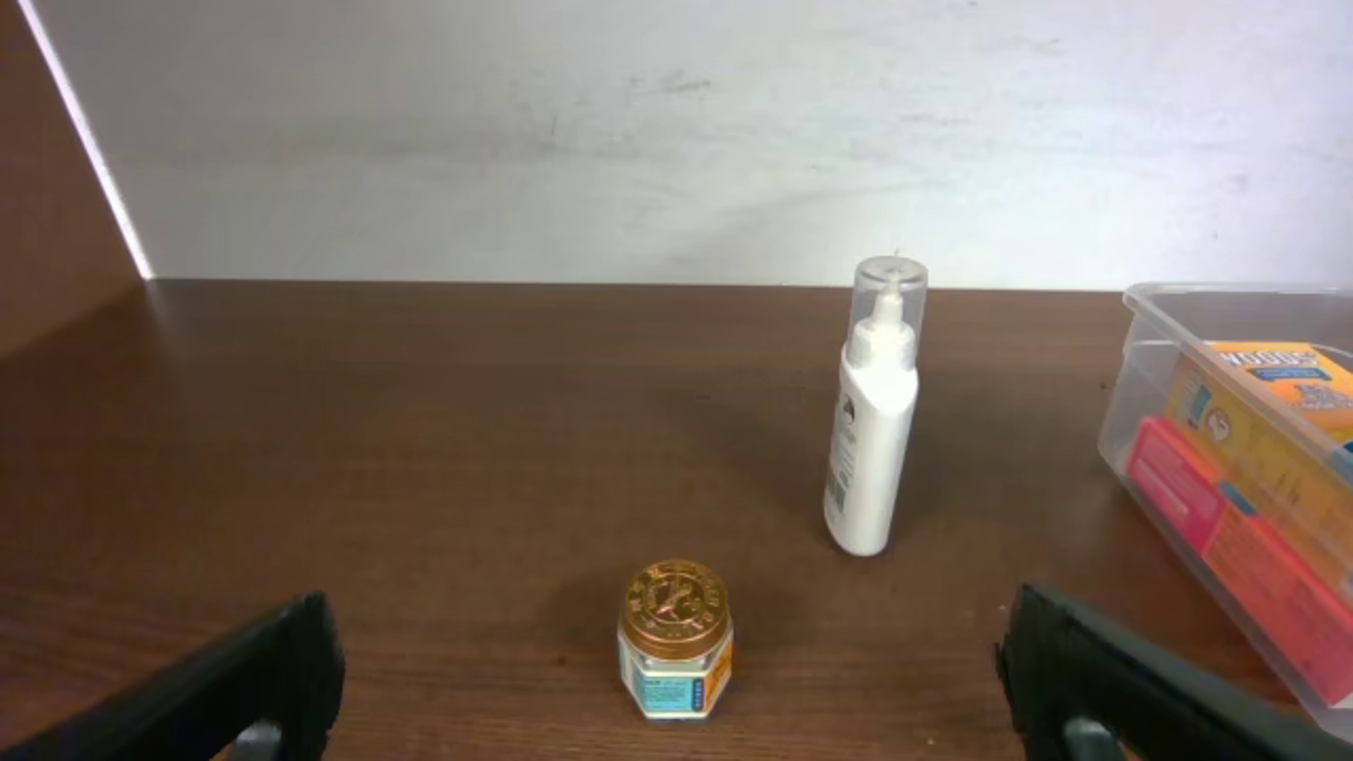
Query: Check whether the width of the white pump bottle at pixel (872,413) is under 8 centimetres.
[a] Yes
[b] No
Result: a
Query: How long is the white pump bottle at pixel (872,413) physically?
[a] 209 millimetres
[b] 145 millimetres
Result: b
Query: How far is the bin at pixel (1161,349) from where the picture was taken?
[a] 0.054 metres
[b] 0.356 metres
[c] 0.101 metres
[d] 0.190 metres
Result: b
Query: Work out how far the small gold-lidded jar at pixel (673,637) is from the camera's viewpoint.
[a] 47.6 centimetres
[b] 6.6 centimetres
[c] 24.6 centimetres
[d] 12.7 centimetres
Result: c
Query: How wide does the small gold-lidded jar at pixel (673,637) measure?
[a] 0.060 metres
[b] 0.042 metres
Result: b
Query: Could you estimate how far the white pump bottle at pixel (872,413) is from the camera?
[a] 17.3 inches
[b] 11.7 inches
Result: b
